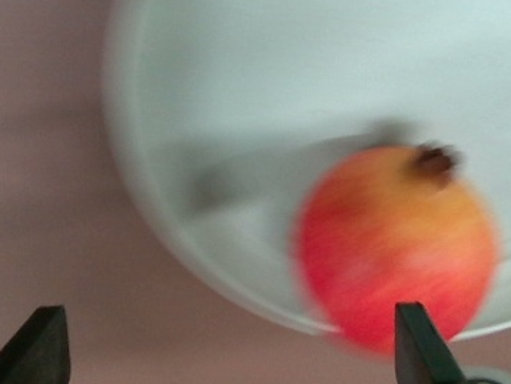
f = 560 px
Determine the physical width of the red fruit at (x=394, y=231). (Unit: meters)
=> Somewhere near 0.073 meters.
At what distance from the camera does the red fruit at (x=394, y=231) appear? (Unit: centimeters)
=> Looks like 19.7 centimeters.
